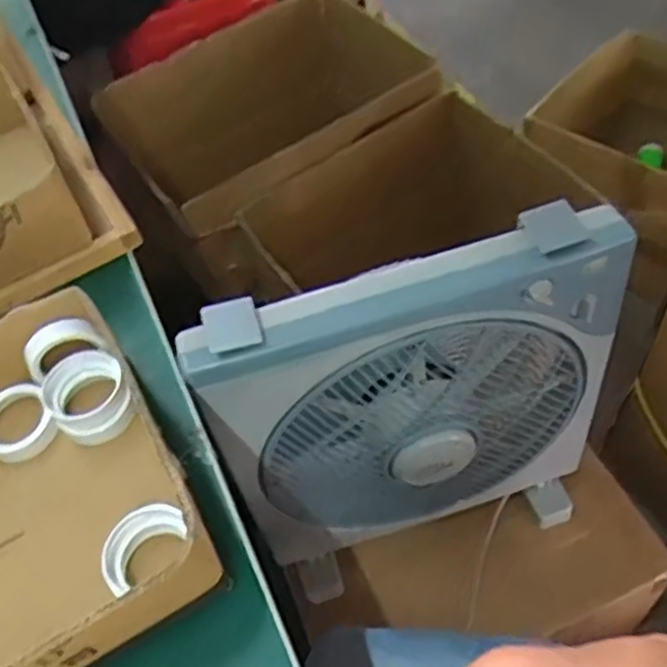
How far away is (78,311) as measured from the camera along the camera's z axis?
18.58 inches

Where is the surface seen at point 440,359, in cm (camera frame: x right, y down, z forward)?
(8.9, 2.2, 59.1)

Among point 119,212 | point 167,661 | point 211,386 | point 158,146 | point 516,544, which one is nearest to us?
point 167,661

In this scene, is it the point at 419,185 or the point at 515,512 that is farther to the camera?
the point at 419,185

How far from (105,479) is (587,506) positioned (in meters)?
0.60

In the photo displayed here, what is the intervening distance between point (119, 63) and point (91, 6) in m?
0.14

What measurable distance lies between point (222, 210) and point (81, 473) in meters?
0.60

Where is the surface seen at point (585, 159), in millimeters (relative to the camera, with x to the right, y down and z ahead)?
(437, -300, 1234)

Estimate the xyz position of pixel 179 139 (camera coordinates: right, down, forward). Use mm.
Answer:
(-317, -400, 1467)

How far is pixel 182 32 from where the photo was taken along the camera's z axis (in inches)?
51.72

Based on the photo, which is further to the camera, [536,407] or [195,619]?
[536,407]

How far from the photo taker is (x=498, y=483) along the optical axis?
0.79 meters

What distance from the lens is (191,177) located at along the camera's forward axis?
1532mm

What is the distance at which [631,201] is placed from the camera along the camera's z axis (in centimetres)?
120.0

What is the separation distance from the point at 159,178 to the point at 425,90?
664 millimetres

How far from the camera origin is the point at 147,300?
56.9 centimetres

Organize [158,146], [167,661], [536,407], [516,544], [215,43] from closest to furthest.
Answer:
[167,661] < [536,407] < [516,544] < [215,43] < [158,146]

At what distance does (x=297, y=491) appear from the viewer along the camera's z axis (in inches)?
26.88

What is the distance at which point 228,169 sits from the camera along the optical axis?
1521 mm

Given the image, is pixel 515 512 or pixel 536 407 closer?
pixel 536 407

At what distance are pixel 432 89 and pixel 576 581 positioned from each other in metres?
0.74

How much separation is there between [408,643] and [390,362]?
0.777ft

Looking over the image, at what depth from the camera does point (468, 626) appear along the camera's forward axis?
2.657ft
